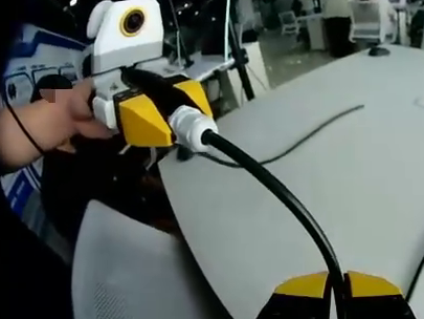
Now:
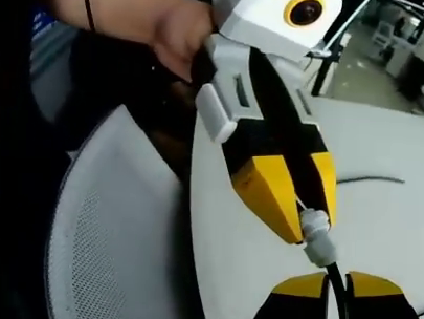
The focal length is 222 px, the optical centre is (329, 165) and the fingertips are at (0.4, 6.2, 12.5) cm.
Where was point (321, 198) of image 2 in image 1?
[187, 101]
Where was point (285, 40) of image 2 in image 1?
[133, 47]
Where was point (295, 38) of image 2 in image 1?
[139, 41]
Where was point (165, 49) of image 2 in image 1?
[81, 122]
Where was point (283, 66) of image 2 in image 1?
[147, 64]
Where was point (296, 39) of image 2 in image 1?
[140, 41]
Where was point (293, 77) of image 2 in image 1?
[156, 65]
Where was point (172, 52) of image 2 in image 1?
[84, 119]
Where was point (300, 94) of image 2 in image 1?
[166, 69]
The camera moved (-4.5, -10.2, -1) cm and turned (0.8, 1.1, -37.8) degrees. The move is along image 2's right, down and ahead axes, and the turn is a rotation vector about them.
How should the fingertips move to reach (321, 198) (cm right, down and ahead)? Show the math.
In image 1: (187, 101)
Lens distortion: too large to triangulate
Estimated depth ≈ 13.1 cm
Right of the camera = (x − centre x) × depth / focal length = (321 − 329) × 13.1 / 222 = -0.5 cm
Down from the camera = (y − centre y) × depth / focal length = (198 − 165) × 13.1 / 222 = 1.9 cm
From the fingertips = (right, down, depth) − fingertips = (-0.5, 1.9, 13.1) − (0.4, 6.2, 12.5) = (-0.9, -4.3, 0.6) cm
Is that point where the fingertips would close? no
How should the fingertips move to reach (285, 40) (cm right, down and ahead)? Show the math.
In image 1: (133, 47)
Lens distortion: too large to triangulate
Estimated depth ≈ 14.2 cm
Right of the camera ≈ -3.2 cm
Down from the camera ≈ -9.2 cm
From the fingertips = (right, down, depth) − fingertips = (-3.2, -9.2, 14.2) − (0.4, 6.2, 12.5) = (-3.6, -15.4, 1.7) cm
Is that point where the fingertips would close? no
